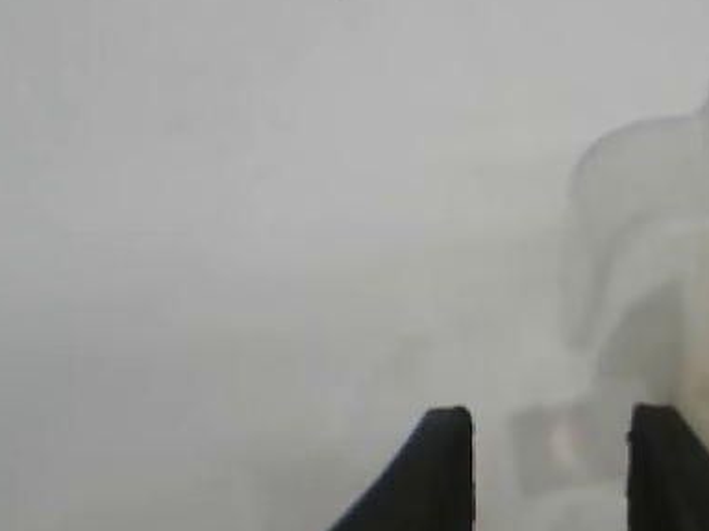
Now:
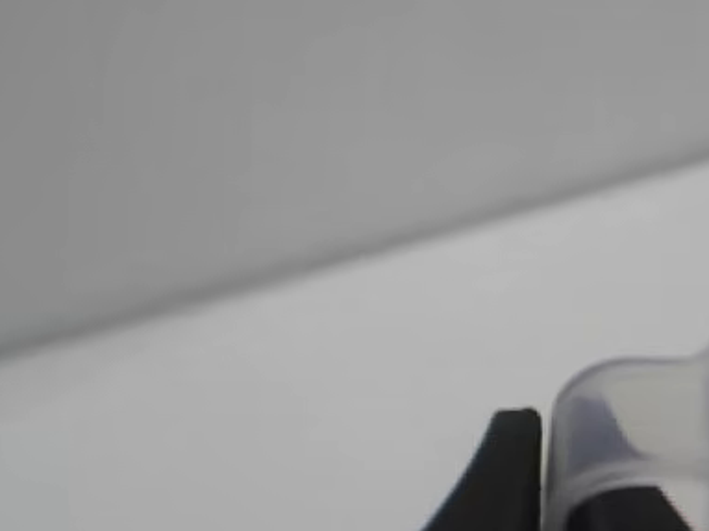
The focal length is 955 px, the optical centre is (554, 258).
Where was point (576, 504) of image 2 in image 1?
on the gripper
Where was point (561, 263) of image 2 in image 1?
out of view
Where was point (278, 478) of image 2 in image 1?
[300, 18]
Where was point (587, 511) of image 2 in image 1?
on the gripper
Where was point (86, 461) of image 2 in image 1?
out of view
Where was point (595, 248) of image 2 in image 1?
out of view
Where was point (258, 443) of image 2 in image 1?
out of view
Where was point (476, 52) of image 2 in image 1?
out of view
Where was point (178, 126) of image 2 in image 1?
out of view
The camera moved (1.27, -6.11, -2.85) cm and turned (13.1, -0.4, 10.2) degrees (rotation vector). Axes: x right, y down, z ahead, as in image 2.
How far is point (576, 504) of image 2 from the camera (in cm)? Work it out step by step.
Same point in image 1: it moves with the camera, so can't triangulate
Depth ≈ 9.7 cm
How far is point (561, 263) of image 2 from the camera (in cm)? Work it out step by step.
Same point in image 1: out of view, so can't triangulate
Depth ≈ 38.7 cm
